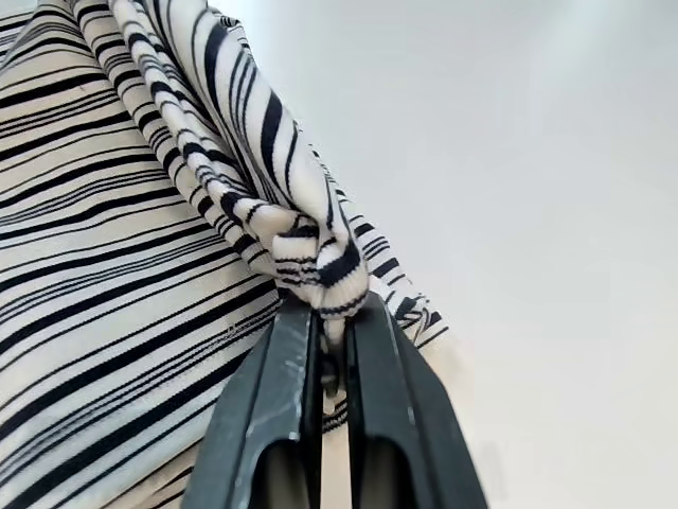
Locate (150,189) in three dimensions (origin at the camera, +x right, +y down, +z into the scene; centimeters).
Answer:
(-7.2, -3.2, 12.4)

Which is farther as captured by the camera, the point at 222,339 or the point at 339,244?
the point at 222,339

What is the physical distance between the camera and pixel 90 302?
0.099 meters

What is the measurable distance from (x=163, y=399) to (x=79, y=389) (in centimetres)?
2.2

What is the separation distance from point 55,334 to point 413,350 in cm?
10.1

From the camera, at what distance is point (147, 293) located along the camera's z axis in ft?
0.339

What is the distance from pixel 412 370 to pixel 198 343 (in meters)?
0.068

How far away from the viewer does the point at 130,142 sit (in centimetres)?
13.4

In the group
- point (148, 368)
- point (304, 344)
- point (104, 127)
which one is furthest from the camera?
point (104, 127)

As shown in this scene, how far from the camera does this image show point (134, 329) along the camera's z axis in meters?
0.097

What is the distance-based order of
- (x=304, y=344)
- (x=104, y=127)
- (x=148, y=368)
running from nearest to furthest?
(x=304, y=344)
(x=148, y=368)
(x=104, y=127)

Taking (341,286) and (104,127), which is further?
(104,127)

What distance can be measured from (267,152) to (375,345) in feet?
0.168

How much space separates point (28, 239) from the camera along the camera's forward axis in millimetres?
109

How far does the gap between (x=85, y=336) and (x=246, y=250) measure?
0.171 feet

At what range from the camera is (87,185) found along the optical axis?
12.3 centimetres

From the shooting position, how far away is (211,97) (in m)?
0.089

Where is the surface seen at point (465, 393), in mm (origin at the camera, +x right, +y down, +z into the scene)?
(48, 45, 120)

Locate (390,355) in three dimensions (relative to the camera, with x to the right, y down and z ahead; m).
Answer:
(0.011, 0.016, 0.064)

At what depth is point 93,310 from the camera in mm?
98

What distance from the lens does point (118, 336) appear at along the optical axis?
0.312 ft

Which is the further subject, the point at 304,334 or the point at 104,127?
the point at 104,127

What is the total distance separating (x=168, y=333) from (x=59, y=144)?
0.100 metres
